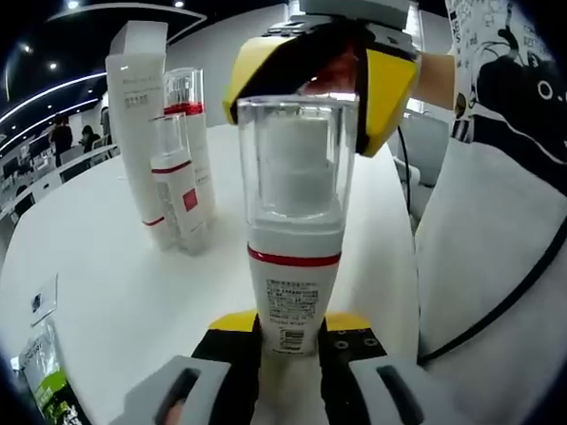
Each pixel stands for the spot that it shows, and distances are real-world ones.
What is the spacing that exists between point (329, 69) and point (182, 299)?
0.661 feet

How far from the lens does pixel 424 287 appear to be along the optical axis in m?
0.127

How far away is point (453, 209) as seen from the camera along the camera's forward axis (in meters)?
0.115

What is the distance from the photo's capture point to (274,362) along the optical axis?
0.090 metres

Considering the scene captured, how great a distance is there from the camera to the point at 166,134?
0.121m

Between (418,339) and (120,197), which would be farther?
(120,197)

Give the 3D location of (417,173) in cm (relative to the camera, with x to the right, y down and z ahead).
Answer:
(62.1, -18.7, 77.5)

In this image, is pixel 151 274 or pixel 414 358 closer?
pixel 414 358

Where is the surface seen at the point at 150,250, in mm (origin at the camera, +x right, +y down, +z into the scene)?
(-133, 37, 167)

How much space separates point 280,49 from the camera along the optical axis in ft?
0.192

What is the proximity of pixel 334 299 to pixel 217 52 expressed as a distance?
10.710 ft

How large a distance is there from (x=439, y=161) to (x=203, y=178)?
4.674 feet

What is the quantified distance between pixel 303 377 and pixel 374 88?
130 millimetres

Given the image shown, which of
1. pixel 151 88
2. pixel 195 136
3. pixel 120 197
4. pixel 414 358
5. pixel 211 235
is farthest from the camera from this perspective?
pixel 120 197

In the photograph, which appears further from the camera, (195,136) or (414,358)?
(195,136)

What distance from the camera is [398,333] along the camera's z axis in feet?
0.326

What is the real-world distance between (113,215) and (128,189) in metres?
0.108

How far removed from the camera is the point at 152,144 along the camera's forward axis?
131 millimetres

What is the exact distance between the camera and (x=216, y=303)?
0.124 metres

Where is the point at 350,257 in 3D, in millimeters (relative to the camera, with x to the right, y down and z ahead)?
(59, 39, 167)

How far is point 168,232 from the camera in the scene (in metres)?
0.168

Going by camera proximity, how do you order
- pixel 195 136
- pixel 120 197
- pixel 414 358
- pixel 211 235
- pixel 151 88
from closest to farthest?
pixel 414 358 → pixel 151 88 → pixel 195 136 → pixel 211 235 → pixel 120 197

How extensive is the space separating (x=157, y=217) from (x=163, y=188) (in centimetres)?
3.3
